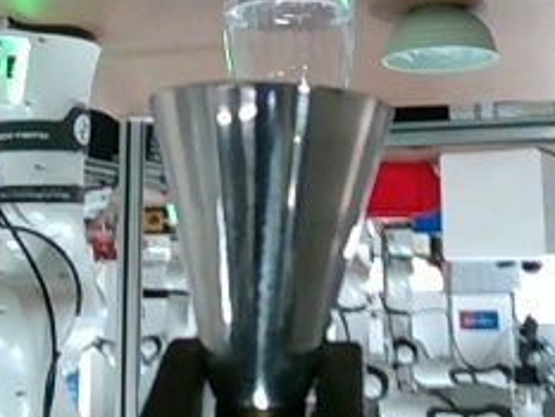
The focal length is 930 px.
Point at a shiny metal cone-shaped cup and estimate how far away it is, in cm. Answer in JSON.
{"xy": [267, 163], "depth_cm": 13.8}
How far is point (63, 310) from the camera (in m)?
1.06
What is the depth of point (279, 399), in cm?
14.0
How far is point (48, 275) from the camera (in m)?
1.07
